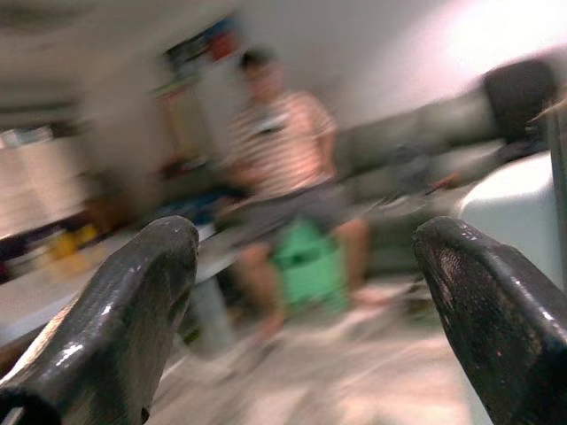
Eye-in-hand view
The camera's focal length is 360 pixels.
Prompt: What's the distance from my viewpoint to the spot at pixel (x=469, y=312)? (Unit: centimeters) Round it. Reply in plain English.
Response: The depth is 8 cm.

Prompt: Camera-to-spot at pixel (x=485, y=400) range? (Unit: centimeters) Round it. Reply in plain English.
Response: 7 cm or so.

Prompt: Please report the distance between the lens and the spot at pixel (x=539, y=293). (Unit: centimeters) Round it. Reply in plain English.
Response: I'd estimate 6 cm.

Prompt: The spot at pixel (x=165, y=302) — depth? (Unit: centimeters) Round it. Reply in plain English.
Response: Somewhere near 8 cm.

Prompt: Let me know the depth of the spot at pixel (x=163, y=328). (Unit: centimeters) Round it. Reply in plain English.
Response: I'd estimate 8 cm.

